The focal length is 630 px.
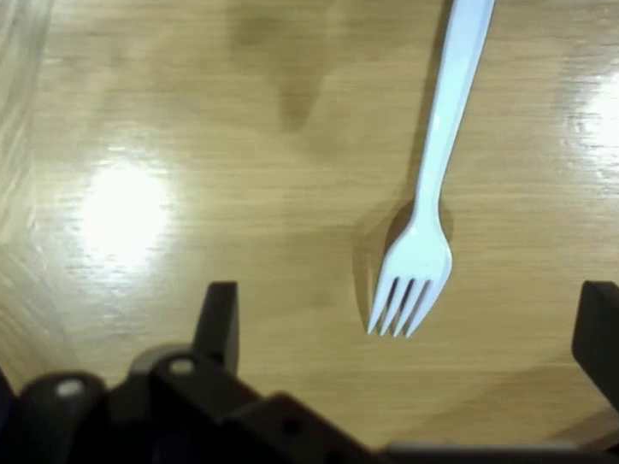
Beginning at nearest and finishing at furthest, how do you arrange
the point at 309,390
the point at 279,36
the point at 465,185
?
the point at 279,36, the point at 465,185, the point at 309,390

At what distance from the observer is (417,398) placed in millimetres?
279

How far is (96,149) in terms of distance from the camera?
219 millimetres

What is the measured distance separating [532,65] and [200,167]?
0.402 feet

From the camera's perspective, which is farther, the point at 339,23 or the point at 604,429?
the point at 604,429

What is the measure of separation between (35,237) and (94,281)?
0.027 metres

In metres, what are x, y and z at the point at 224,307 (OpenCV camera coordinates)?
(-0.019, 0.017, 0.140)

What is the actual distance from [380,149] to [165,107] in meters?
0.078

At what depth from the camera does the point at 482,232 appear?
249 mm

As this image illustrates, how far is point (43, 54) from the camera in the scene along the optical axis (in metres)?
0.205

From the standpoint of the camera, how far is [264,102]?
219mm

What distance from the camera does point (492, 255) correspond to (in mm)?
254

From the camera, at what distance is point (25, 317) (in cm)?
24.2

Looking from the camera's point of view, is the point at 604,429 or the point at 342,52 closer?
the point at 342,52

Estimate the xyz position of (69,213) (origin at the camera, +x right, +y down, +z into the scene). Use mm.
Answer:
(-88, -7, 227)

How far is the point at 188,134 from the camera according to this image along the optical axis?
22.0 centimetres

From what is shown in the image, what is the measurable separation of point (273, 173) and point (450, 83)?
70mm

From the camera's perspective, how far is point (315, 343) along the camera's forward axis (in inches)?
10.29

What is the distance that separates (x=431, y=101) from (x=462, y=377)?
0.409 ft

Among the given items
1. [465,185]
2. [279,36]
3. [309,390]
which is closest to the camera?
[279,36]

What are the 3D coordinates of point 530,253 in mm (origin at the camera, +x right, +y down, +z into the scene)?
(88, 9, 255)

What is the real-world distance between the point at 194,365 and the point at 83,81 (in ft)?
0.435
